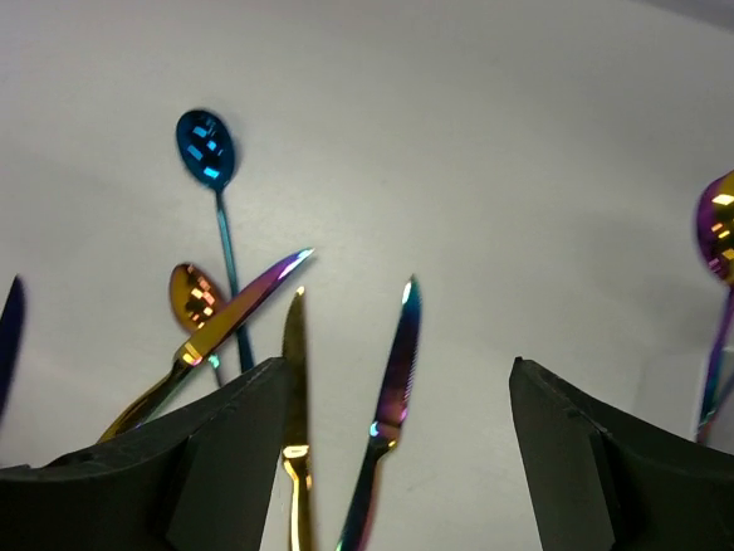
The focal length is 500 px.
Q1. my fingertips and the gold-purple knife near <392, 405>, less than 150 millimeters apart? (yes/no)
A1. no

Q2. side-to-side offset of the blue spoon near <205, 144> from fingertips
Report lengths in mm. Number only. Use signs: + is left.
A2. 134

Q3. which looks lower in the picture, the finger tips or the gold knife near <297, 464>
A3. the gold knife near <297, 464>

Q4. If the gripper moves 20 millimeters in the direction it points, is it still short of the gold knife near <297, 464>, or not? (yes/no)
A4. yes

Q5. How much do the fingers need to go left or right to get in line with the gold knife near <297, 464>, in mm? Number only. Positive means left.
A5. 66

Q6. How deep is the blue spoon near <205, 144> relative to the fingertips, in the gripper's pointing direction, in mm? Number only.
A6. 220

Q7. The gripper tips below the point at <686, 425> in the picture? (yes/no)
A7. no

